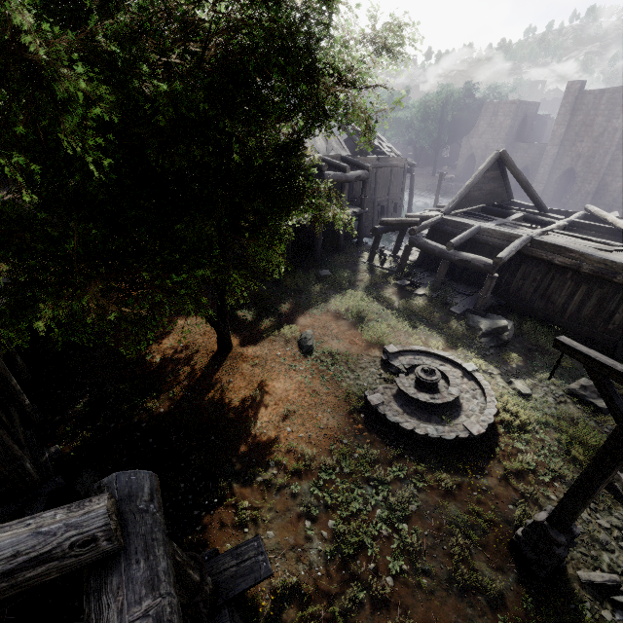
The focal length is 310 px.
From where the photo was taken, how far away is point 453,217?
16.9m

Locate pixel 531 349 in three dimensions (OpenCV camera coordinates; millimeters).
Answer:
(9019, 1573, 12742)

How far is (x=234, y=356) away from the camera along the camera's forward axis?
11414 millimetres

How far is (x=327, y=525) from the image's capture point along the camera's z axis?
6.87 meters

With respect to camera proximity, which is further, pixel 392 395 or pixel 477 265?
pixel 477 265

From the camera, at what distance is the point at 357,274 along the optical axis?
17.4m

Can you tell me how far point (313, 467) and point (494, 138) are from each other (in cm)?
4769

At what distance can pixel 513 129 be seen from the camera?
39031 mm

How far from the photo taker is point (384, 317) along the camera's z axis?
14.3 metres

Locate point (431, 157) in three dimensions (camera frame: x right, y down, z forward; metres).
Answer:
(23.90, -30.68, 61.94)

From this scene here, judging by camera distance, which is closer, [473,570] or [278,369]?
[473,570]

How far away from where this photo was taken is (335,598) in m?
5.82

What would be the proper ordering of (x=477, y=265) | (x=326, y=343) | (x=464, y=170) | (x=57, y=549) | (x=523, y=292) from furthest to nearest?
(x=464, y=170), (x=523, y=292), (x=477, y=265), (x=326, y=343), (x=57, y=549)

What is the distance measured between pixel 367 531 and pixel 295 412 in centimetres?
358

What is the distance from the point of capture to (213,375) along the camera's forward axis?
10.6 m

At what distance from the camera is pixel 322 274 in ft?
56.8

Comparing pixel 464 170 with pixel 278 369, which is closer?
pixel 278 369

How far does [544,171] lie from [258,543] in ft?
155

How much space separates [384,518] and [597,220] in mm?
21935

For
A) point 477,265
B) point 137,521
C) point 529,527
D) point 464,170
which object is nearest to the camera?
point 137,521

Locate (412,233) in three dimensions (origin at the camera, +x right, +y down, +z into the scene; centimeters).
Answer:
(522, -406, 1614)

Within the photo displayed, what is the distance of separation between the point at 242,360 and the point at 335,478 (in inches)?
206

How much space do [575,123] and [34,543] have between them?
160 ft
